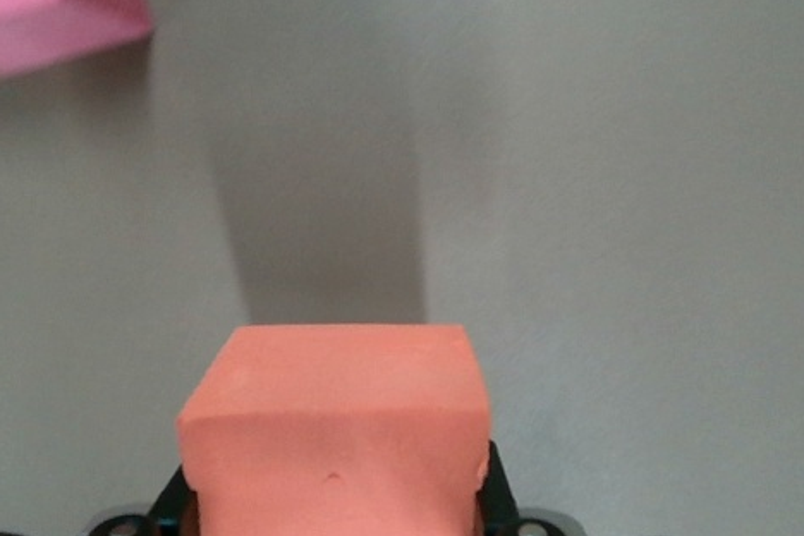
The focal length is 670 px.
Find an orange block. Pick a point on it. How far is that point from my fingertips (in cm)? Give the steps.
Where the fingertips would meet: pixel (345, 496), depth ~ 16.4 cm
Orange block: pixel (334, 442), depth ~ 12.7 cm
Ahead = object depth - fingertip depth = 12.7 - 16.4 = -3.7 cm
Right of the fingertips ~ 0.0 cm
Down from the fingertips ~ -2.4 cm
Distance = sqrt(ahead**2 + right**2 + down**2) = sqrt((-3.7)**2 + 0.0**2 + (-2.4)**2) = 4.4 cm
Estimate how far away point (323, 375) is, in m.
0.142
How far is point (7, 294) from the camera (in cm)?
25.4
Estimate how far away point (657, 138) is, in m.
0.232
